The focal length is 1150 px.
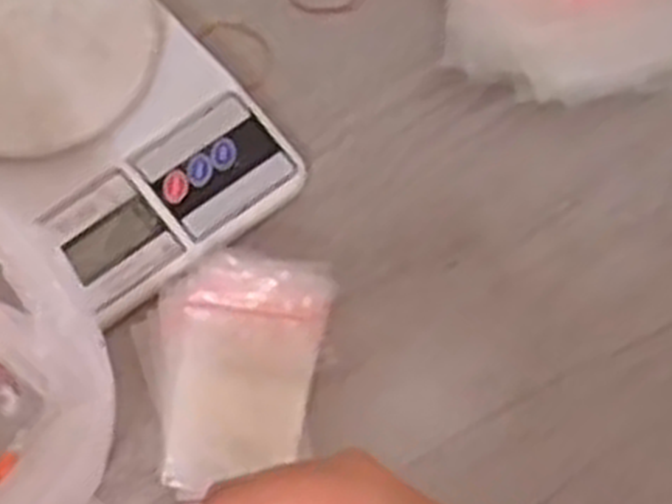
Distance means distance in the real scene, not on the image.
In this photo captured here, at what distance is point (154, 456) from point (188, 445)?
18 mm

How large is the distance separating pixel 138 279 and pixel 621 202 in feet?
0.803

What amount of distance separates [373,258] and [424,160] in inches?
2.37

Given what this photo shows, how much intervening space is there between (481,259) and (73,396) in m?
0.219

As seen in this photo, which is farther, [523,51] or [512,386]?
[523,51]

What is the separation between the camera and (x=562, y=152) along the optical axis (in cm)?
62.6

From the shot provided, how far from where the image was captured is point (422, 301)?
587 mm

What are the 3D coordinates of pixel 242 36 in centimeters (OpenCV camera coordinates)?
(-5.4, -11.8, 65.5)

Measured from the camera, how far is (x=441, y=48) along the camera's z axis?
0.637 metres

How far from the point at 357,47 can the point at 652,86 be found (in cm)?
14.8

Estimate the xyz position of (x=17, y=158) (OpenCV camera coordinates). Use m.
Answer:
(-0.160, -0.048, 0.571)

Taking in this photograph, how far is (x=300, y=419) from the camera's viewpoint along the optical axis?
52.8cm

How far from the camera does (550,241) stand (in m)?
0.607

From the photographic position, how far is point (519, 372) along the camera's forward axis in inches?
22.40

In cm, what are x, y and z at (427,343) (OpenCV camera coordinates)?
(4.2, 4.5, 57.6)

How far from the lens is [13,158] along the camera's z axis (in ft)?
1.872

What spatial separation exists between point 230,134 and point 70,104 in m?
0.083

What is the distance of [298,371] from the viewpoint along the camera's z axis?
20.97 inches

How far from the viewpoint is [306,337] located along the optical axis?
0.537 m
